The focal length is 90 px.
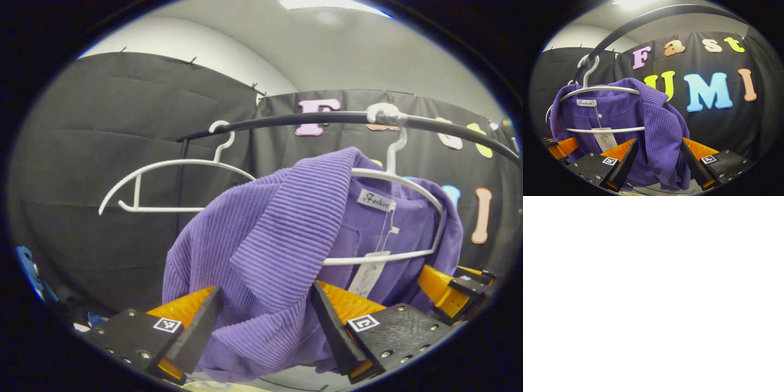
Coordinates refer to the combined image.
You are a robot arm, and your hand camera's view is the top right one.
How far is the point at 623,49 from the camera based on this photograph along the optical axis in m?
1.780

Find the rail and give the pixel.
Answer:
(636, 21)

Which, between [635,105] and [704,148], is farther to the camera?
[635,105]

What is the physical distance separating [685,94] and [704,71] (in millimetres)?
295

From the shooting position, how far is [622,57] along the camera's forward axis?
1.178 metres

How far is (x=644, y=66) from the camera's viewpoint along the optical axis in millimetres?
977

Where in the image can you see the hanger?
(607,88)

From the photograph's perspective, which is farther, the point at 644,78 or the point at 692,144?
the point at 644,78

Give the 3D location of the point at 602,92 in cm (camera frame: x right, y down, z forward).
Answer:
(-11.4, -1.4, 17.2)

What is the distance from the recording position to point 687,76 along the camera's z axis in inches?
26.75

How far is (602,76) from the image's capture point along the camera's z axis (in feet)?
3.428

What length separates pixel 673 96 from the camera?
74.3cm

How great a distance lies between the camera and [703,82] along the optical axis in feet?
2.017

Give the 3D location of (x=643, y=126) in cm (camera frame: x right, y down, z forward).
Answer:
(-2.2, 6.9, 17.6)

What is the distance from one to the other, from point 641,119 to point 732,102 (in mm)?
734

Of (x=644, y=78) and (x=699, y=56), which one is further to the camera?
(x=644, y=78)

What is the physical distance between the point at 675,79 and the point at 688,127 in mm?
492

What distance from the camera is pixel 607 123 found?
0.170 meters

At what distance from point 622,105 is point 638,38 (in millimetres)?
3059
